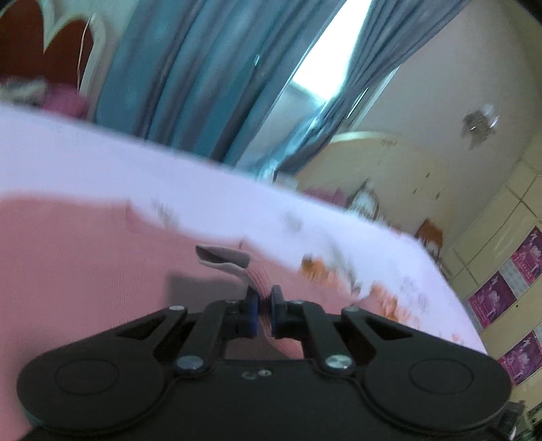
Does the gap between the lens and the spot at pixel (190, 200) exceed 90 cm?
no
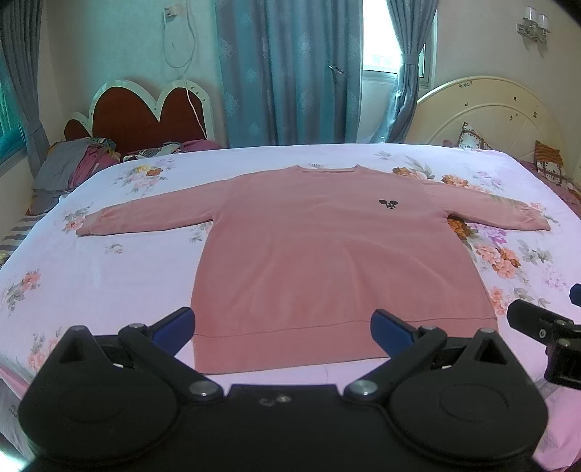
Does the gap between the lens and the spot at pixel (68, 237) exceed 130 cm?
no
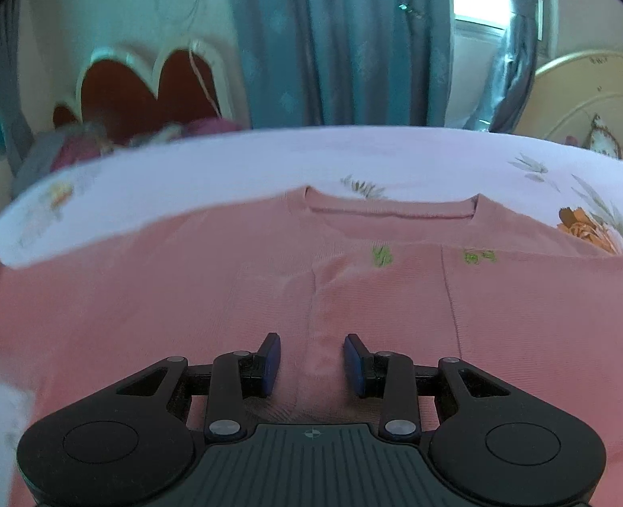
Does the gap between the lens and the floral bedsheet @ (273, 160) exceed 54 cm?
no
